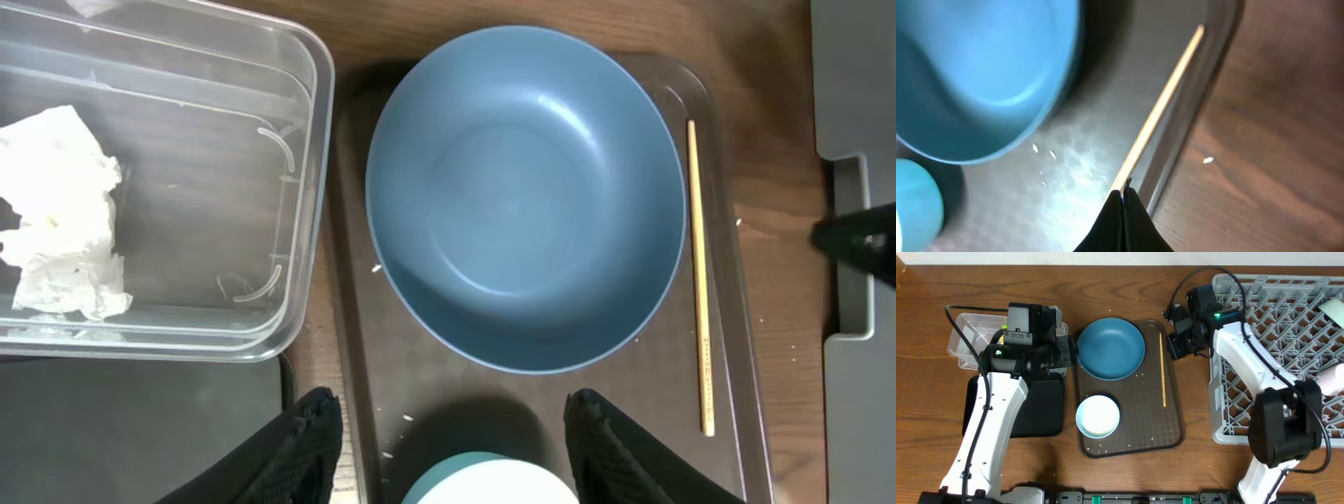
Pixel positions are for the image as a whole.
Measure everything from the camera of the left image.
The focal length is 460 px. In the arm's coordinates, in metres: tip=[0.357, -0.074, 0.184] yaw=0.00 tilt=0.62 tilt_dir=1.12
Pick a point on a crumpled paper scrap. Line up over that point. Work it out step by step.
Crumpled paper scrap: pixel (63, 210)
Where the gripper would land: (357, 335)
Error right in the image ≈ -0.142 m
Error up in the image ≈ 0.063 m
Image right, in the arm's axes = (cos(yaw), sin(yaw)) = (cos(0.00), sin(0.00)) = (1.000, 0.000)
Image up, in the arm's axes = (-sin(yaw), cos(yaw)) = (0.000, 1.000)
Move = error right × image right + error up × image up = -0.142 × (1.000, 0.000) + 0.063 × (0.000, 1.000) = (-0.142, 0.063) m
New position = tip + move = (0.357, -0.074) + (-0.142, 0.063) = (0.215, -0.011) m
Distance to move = √((-0.142)² + 0.063²) = 0.155 m
Lined up to begin with (within 0.02 m)? 0.155 ≥ 0.02, so no
